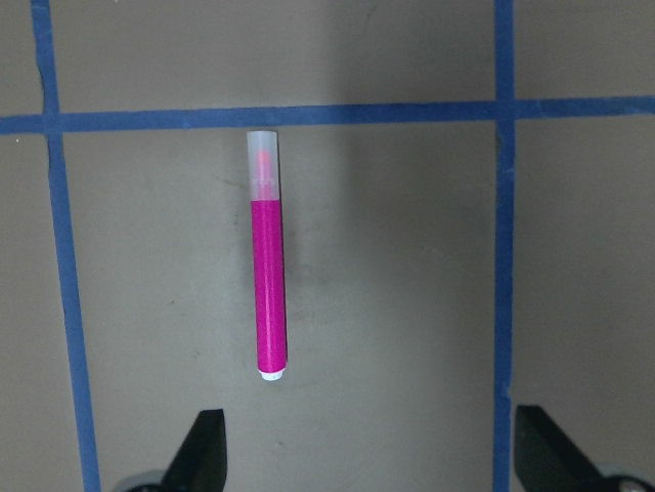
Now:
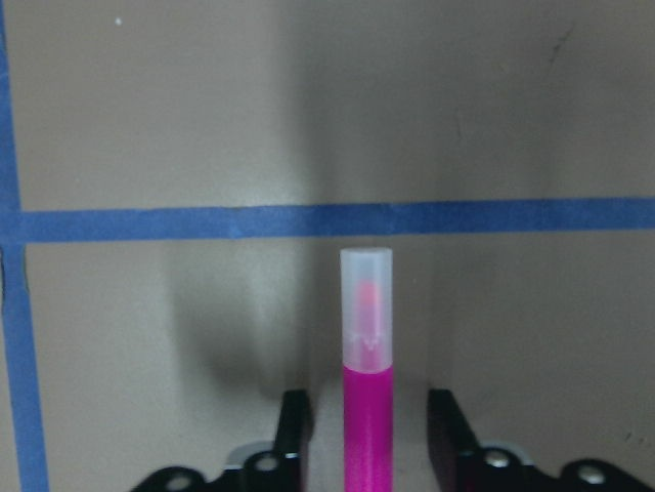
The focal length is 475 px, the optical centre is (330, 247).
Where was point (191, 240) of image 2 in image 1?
[161, 130]
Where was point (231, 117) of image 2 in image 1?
[183, 56]
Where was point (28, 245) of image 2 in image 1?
[64, 134]
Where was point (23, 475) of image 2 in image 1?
[61, 277]
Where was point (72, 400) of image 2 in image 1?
[91, 229]
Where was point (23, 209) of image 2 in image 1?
[60, 112]
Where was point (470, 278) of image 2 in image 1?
[325, 152]
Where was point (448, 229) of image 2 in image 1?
[311, 122]
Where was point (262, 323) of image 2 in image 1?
[204, 180]
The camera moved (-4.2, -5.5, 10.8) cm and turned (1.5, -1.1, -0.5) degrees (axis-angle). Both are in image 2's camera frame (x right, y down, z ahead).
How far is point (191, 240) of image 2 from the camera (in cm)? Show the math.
Same point in image 1: (161, 130)
Lens distortion: small
Without the rotation = (161, 130) rotated by (-1.5, 1.1, 0.5) degrees = (173, 142)
Shift in y = 142 - 240 = -98 px
Pixels from centre = 142 - 247 = -105 px
Depth = (focal length * move down - pixels from centre * move ahead) / shift = (475 * (-5.5) - (-105) * 10.8) / (-98) = (-2612.5 - (-1134)) / (-98) = -1478.5 / (-98) = 15.1 cm
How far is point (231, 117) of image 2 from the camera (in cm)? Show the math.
Same point in image 1: (183, 56)
Lens distortion: small
Without the rotation = (183, 56) rotated by (-1.5, 1.1, 0.5) degrees = (196, 70)
Shift in y = 70 - 117 = -47 px
Pixels from centre = 70 - 247 = -177 px
Depth = (focal length * move down - pixels from centre * move ahead) / shift = (475 * (-5.5) - (-177) * 10.8) / (-47) = (-2612.5 - (-1911.6)) / (-47) = -700.9 / (-47) = 14.9 cm
